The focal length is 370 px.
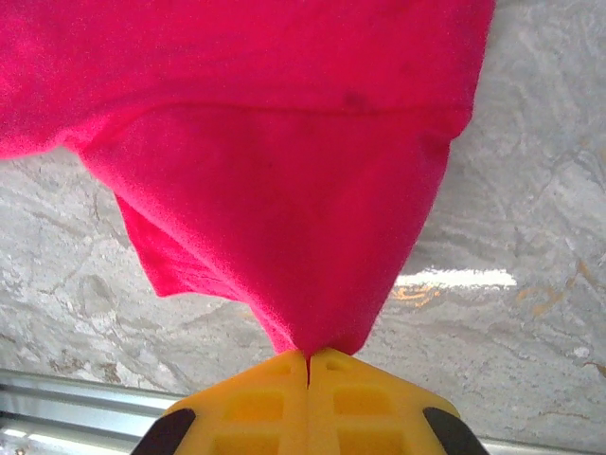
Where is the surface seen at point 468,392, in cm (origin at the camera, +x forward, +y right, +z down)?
(18.7, 8.4, 8.4)

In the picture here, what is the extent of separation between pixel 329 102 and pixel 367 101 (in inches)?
0.69

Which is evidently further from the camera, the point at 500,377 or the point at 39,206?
the point at 39,206

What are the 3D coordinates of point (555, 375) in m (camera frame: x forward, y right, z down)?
(0.171, 0.117, 0.069)

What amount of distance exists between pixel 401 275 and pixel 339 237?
5.0 centimetres

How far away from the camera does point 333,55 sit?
15.9 centimetres

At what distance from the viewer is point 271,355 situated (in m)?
0.219

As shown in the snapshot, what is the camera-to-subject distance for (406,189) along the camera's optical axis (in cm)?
15.6

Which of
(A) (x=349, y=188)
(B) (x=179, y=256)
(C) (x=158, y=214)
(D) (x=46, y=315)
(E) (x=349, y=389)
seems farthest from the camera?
(D) (x=46, y=315)

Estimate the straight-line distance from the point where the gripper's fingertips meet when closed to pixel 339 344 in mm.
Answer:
12

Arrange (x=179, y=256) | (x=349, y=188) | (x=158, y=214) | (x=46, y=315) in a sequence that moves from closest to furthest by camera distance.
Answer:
(x=349, y=188) < (x=158, y=214) < (x=179, y=256) < (x=46, y=315)

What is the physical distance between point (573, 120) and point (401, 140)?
6.6 centimetres

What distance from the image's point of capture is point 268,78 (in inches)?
6.78

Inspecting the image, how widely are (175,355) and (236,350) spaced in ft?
0.158

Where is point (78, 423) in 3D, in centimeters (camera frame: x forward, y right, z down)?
(30.2, -18.6, 16.1)

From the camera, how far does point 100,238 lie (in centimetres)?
23.8

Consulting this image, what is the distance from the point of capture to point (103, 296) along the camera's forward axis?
25.1cm

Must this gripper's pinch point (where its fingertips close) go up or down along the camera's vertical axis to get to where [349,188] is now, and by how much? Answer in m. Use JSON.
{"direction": "up", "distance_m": 0.053}

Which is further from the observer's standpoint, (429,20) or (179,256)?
(179,256)

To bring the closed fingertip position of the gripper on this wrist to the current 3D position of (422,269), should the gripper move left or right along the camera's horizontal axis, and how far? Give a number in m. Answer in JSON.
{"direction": "right", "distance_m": 0.056}

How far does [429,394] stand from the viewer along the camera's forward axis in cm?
6.8

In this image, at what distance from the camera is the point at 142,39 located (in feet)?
0.618

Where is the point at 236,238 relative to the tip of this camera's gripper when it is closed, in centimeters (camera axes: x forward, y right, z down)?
(6.9, -3.1, -3.1)

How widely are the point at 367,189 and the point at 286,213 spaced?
0.122 feet

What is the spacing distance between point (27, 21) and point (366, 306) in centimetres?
24.2

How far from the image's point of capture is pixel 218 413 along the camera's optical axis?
0.207 feet
